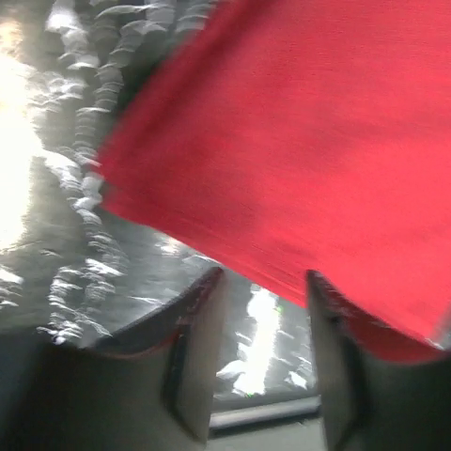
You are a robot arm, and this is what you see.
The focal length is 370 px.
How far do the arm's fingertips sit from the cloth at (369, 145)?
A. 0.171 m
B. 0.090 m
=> B.
